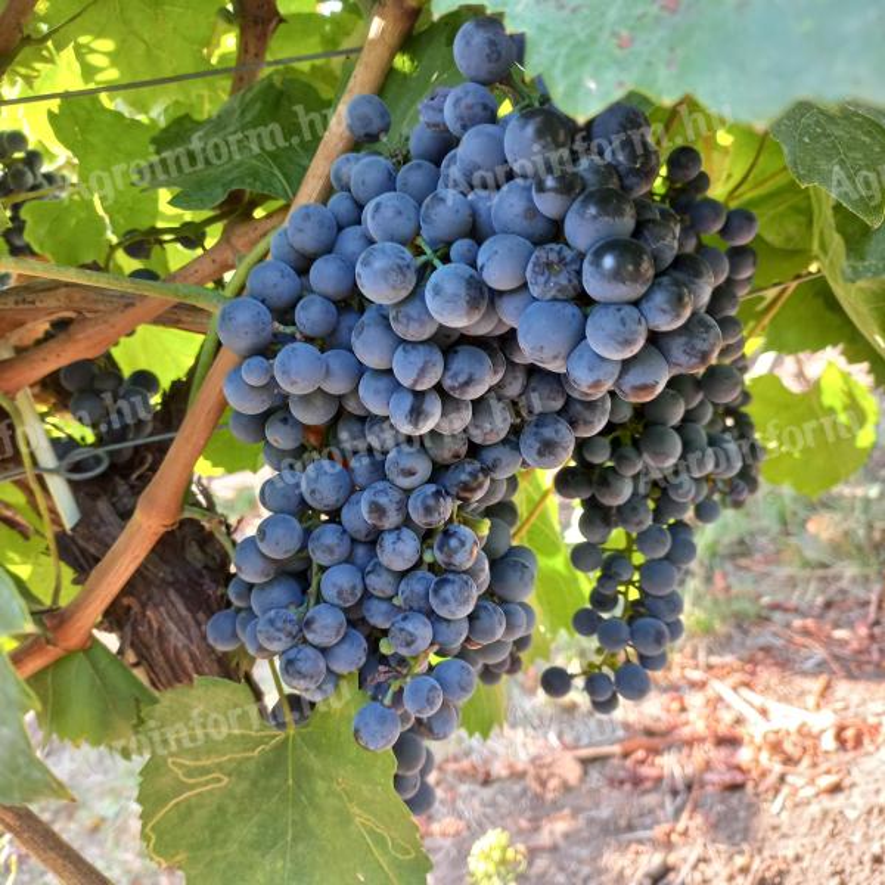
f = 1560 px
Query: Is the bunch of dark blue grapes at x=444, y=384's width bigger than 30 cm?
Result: no
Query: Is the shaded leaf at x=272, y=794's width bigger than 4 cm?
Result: yes
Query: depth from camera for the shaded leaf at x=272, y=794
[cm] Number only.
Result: 48.9
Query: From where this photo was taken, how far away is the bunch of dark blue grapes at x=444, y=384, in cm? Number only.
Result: 41.2
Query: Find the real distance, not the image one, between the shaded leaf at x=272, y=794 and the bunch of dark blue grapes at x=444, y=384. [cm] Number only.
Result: 15.6
